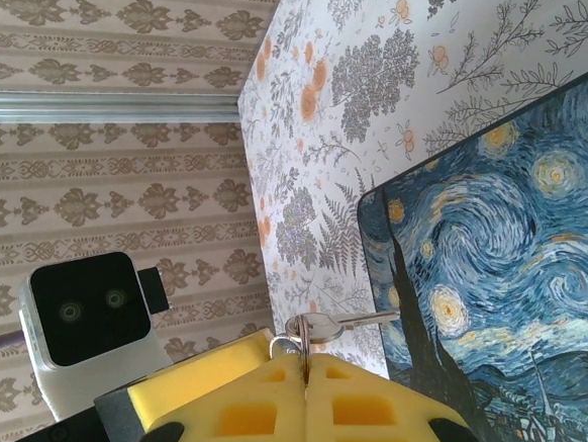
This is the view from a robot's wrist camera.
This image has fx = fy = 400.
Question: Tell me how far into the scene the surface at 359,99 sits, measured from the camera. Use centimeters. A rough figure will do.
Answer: Its depth is about 36 centimeters.

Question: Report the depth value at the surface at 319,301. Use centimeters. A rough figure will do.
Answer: I'd say 48 centimeters.

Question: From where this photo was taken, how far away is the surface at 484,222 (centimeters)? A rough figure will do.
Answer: Looks like 15 centimeters.

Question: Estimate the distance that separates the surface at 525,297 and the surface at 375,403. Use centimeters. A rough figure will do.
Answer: Somewhere around 10 centimeters.

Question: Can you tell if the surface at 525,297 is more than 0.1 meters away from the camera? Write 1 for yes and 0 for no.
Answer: 1

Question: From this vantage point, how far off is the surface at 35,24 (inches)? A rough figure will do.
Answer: Roughly 21 inches from the viewpoint.

